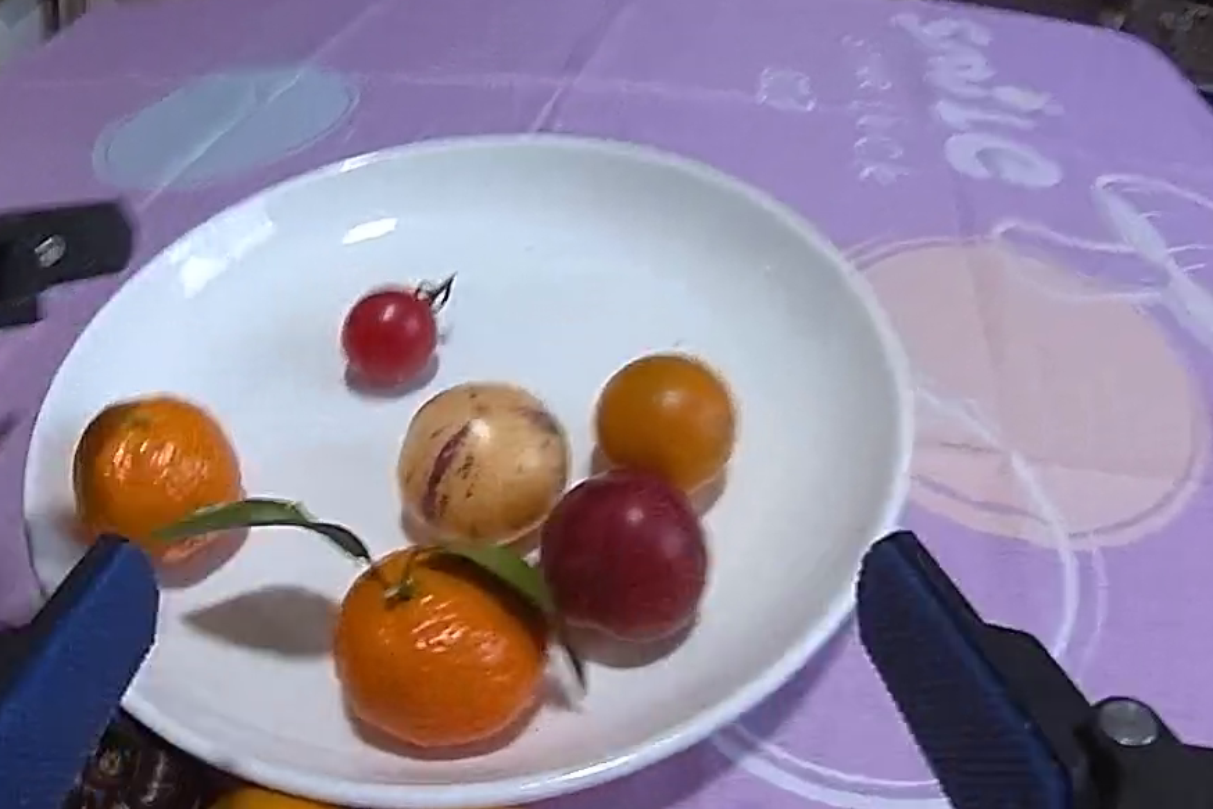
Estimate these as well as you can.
Prompt: Consider two claims. First: the cherry tomato located at 390,332 is farther from the lens than the red plum. Second: the red plum is farther from the lens than the cherry tomato located at 390,332. Which one is correct, the first claim or the second claim?
a. the second claim b. the first claim
Response: b

Prompt: Does nudging the cherry tomato located at 390,332 on its right side, as the camera sees it, move it farther or closer, relative to the red plum?
a. farther b. closer
Response: a

Prompt: Which direction, left or right as seen in the image, should the orange tomato located at 665,422 be nudged to get it closer to the cherry tomato located at 390,332?
a. left b. right
Response: a

Prompt: The white plate located at 797,280 never gets reached by a sideways scan starting at the image centre if the scan goes which way, left or right?
a. left b. right
Response: a

Prompt: If y increases upward from the bottom of the image, is the y of the orange tomato located at 665,422 minus the y of the red plum positive or negative?
a. positive b. negative
Response: a

